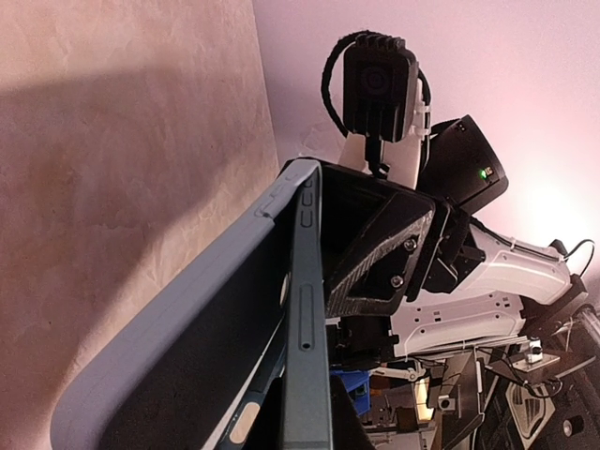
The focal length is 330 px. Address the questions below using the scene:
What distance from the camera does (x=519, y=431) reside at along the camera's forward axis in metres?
2.756

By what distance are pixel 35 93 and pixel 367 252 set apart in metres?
0.148

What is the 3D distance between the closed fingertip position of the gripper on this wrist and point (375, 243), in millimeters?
71

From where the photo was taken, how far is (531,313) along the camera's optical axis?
367 millimetres

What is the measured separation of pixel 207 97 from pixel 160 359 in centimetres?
24.0

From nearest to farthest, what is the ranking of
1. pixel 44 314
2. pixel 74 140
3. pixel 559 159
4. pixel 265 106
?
pixel 44 314 < pixel 74 140 < pixel 265 106 < pixel 559 159

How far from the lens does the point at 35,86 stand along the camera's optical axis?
8.6 cm

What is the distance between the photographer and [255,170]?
379 millimetres

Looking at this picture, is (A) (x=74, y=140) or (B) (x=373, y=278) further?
(B) (x=373, y=278)

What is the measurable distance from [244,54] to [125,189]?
11.25 inches

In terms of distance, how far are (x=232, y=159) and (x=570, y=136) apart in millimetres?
637

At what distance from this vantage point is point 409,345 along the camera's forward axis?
0.426 m

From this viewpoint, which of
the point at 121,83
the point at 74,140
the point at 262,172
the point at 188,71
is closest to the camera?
the point at 74,140

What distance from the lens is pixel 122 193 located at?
0.469 ft

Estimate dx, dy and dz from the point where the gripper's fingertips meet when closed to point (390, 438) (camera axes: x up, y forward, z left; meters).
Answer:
(-2.255, 2.902, -0.968)

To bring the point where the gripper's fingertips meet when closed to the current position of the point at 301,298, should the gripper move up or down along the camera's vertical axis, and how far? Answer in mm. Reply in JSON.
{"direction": "up", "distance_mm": 35}

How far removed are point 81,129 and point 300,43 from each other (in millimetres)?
467

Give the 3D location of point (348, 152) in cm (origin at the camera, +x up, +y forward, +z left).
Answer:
(4.4, 19.6, -2.9)

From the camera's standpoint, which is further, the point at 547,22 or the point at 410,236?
the point at 547,22

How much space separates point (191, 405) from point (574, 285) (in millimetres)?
438

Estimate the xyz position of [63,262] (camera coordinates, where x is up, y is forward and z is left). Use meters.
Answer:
(-0.014, 0.102, 0.089)

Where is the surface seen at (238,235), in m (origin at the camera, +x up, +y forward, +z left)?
(-0.003, 0.089, 0.017)

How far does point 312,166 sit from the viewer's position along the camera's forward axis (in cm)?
13.4

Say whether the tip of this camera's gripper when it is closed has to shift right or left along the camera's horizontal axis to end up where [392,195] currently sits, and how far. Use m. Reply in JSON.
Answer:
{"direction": "right", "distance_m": 0.044}

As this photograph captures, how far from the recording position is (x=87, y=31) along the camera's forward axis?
11.0cm

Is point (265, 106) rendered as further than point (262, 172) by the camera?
Yes

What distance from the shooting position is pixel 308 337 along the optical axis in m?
0.061
